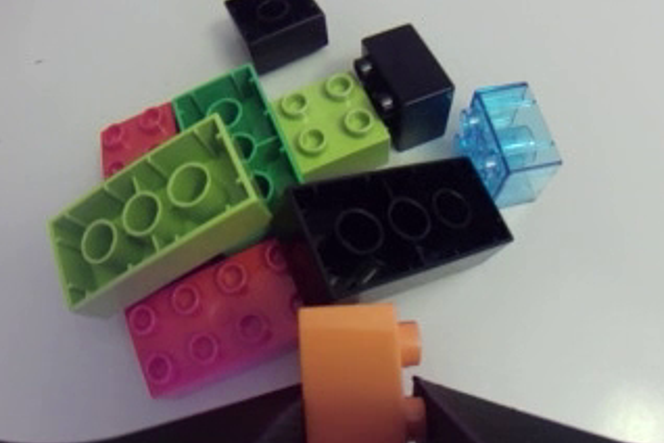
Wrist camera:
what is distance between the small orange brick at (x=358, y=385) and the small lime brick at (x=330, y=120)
0.090 m.
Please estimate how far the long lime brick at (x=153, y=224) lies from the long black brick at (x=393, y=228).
0.065 m.
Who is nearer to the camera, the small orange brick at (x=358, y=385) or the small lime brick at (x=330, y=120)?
The small orange brick.
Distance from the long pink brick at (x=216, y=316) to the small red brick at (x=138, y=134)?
0.076 m.
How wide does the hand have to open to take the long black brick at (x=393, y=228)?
0.032 m.
